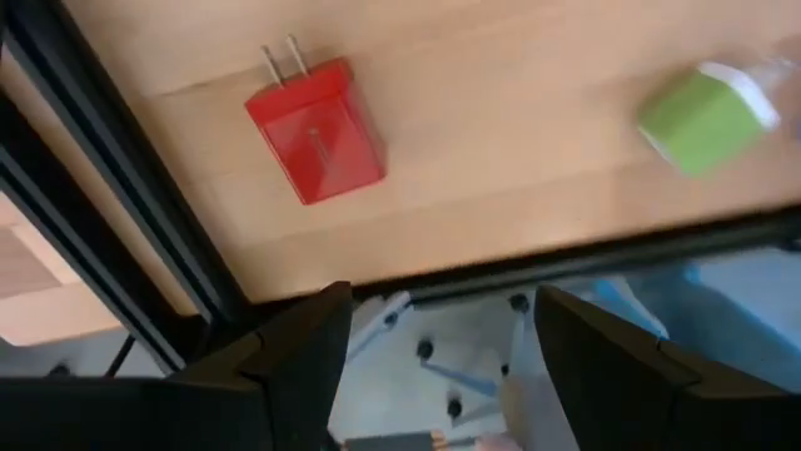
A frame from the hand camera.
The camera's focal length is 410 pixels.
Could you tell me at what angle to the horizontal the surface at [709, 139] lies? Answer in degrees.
6
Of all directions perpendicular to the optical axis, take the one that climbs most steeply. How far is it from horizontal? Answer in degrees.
32
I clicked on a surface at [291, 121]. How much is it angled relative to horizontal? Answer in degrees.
1
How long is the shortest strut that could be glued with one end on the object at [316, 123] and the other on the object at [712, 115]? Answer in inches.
4.8
